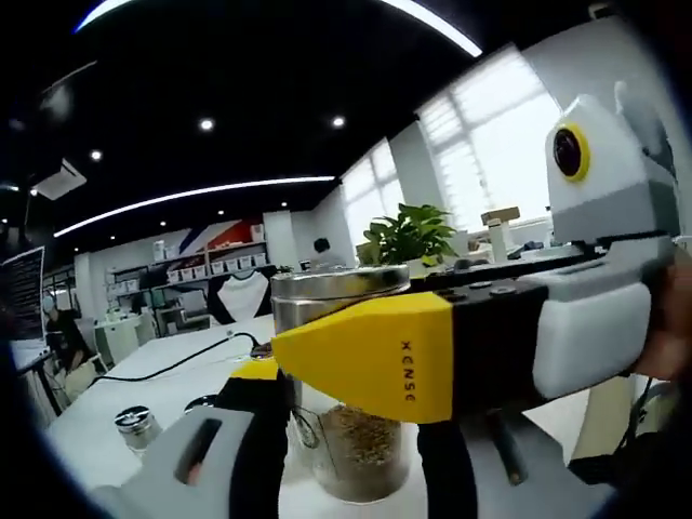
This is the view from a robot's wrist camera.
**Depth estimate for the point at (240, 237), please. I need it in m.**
roughly 4.84 m

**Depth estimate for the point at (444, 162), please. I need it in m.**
roughly 2.36 m

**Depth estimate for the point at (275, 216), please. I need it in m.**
roughly 5.22 m

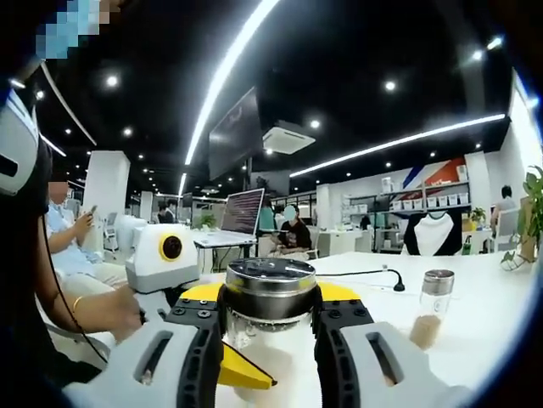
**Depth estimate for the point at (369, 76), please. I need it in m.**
roughly 1.79 m

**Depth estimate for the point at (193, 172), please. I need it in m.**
roughly 5.37 m

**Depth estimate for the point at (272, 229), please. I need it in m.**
roughly 1.98 m

